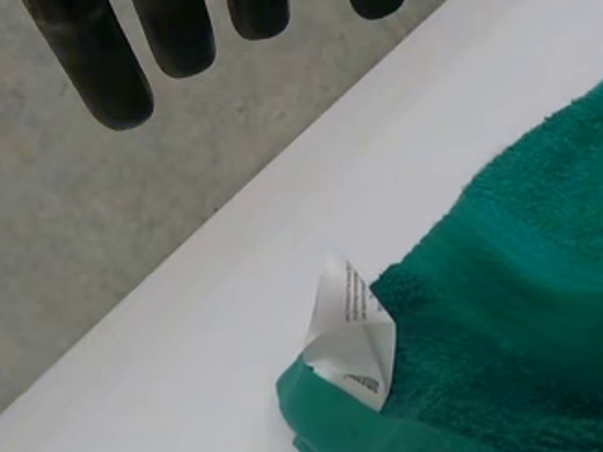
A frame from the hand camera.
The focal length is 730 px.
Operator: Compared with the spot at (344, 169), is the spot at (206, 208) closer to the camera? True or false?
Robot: False.
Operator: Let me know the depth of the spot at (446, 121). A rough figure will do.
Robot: ~42 cm.
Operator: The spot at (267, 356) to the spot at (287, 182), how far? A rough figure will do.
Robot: ~23 cm.
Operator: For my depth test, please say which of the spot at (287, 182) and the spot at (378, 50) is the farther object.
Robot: The spot at (378, 50).
